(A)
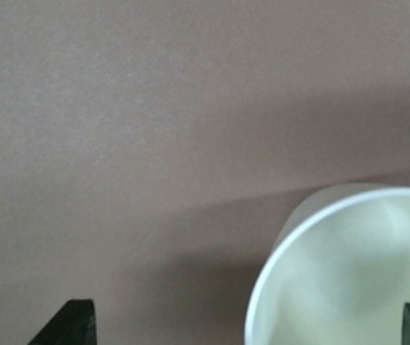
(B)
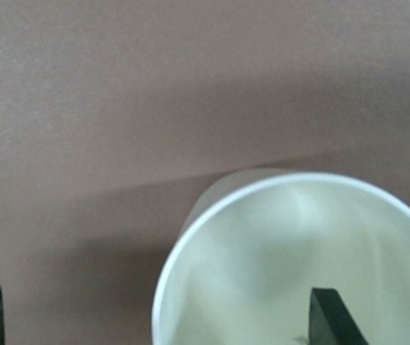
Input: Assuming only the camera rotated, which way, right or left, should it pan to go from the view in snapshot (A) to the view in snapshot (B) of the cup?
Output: right
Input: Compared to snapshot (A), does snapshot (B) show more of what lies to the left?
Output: no
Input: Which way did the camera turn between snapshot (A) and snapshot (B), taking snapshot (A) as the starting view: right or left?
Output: right
